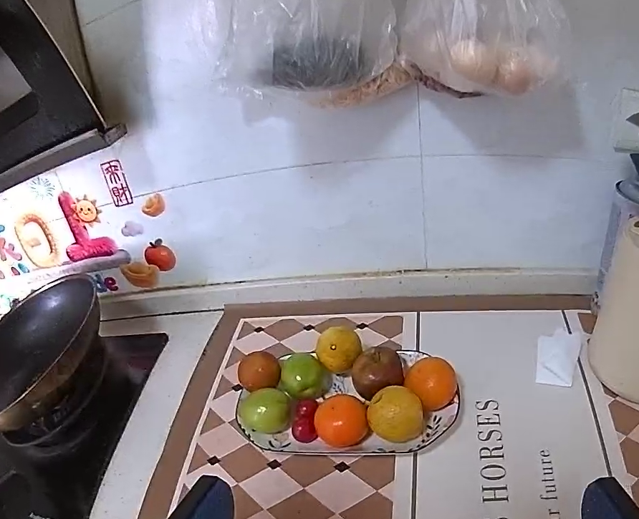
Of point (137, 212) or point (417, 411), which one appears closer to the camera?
point (417, 411)

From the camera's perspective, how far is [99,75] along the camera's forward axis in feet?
1.844

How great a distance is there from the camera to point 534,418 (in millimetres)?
453

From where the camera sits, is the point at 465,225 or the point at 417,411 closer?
the point at 417,411

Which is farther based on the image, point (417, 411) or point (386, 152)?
point (386, 152)

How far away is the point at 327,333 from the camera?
544 millimetres

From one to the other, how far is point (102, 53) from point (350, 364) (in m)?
0.571

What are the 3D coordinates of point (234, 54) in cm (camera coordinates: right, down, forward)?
(-9.0, -20.3, 39.8)

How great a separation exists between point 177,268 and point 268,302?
174mm

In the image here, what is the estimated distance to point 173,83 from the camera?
0.562m

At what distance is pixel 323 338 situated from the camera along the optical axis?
0.541 meters

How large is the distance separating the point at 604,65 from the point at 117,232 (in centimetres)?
77.2

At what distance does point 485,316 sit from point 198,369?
1.452ft

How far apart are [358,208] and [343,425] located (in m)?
0.310

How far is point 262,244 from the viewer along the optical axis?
2.276 feet

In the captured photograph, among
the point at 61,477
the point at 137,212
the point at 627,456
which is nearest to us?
the point at 627,456

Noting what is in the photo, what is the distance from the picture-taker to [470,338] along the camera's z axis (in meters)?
0.588

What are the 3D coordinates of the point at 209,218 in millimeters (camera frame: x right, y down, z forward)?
(-173, -68, 680)

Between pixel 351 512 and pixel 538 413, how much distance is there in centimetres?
25.4

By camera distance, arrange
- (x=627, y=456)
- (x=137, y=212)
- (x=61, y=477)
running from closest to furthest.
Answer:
1. (x=627, y=456)
2. (x=61, y=477)
3. (x=137, y=212)

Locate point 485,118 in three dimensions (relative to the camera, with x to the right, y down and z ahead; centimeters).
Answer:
(20.0, -18.9, 52.0)

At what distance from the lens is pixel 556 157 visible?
1.721 ft

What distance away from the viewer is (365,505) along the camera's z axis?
411 millimetres
